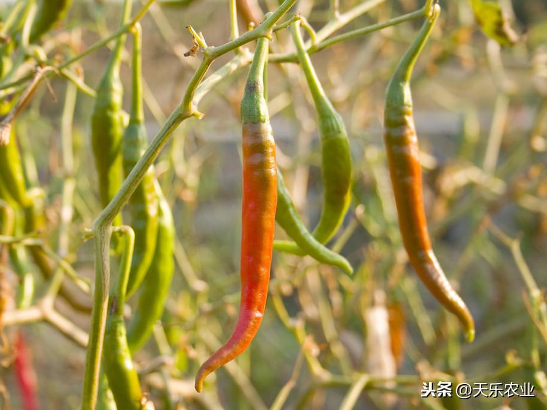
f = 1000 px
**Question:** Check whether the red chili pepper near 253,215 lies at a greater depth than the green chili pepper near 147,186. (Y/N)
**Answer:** N

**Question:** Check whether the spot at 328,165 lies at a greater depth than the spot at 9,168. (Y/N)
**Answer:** N

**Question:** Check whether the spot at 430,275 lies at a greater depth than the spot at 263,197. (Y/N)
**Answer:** Y

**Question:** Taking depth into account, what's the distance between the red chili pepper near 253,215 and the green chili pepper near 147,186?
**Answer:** approximately 0.085 m

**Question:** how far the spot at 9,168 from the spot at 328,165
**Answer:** approximately 0.169 m

